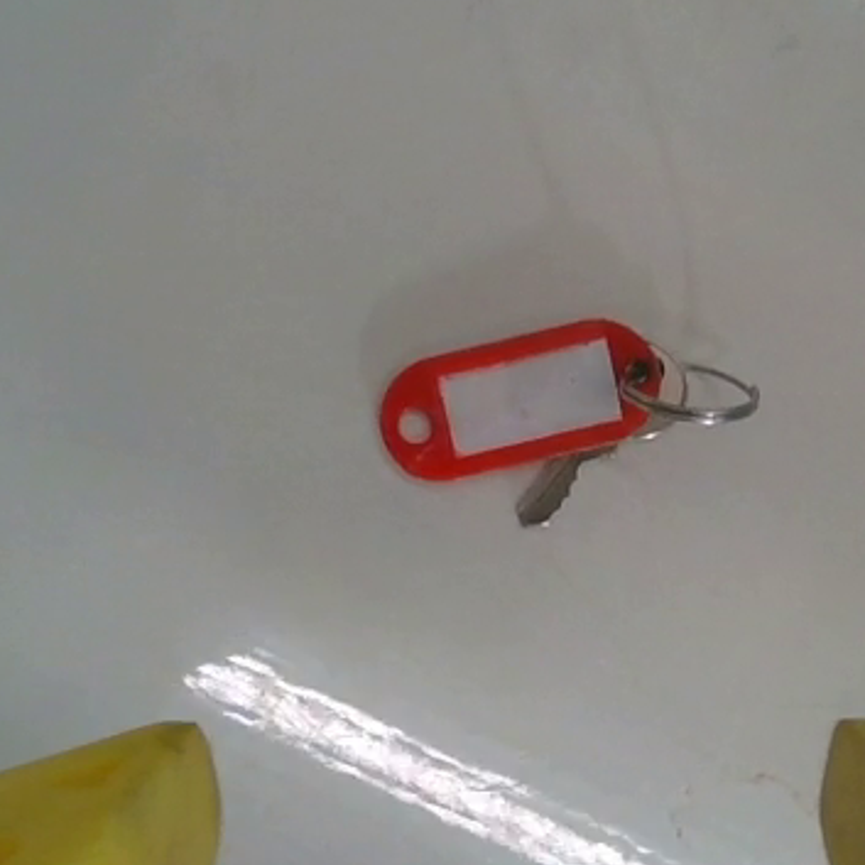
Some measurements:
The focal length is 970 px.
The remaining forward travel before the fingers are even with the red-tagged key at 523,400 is 8.3 centimeters.
